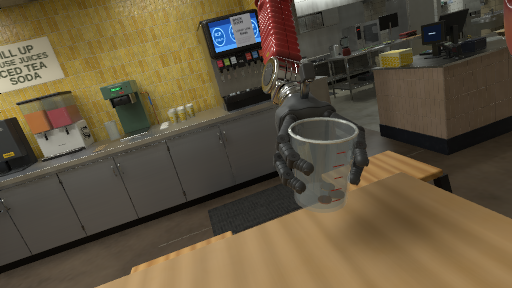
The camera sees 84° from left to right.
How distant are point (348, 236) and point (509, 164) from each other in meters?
2.73

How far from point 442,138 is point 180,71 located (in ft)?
9.44

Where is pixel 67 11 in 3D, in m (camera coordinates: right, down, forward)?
(-1.960, -1.377, 2.946)

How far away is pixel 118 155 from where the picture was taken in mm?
2687

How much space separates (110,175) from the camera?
2.71 metres

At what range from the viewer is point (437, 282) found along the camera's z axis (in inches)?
12.33

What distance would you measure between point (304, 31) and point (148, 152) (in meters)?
6.32

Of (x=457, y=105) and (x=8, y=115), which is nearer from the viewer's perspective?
(x=457, y=105)

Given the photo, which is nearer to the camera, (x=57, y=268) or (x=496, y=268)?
(x=496, y=268)

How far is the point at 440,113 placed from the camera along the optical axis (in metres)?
2.67

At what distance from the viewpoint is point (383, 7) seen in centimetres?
841.9

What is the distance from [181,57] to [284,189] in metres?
1.93

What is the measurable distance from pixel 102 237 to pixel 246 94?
2075 mm

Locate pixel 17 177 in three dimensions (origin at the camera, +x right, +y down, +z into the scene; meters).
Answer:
(-2.085, 0.293, 2.477)

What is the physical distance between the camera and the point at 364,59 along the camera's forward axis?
8.64 metres

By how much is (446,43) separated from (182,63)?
276.7 cm

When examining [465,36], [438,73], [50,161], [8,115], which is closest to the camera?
[438,73]

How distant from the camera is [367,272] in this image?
13.77 inches

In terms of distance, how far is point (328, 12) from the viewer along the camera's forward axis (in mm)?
7763

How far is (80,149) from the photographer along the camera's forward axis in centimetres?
286.3

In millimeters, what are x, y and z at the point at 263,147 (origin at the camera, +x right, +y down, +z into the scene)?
(80, 38, 3041)

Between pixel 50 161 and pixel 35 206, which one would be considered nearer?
pixel 35 206

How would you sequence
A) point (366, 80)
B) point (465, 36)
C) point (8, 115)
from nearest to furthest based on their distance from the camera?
point (8, 115)
point (366, 80)
point (465, 36)
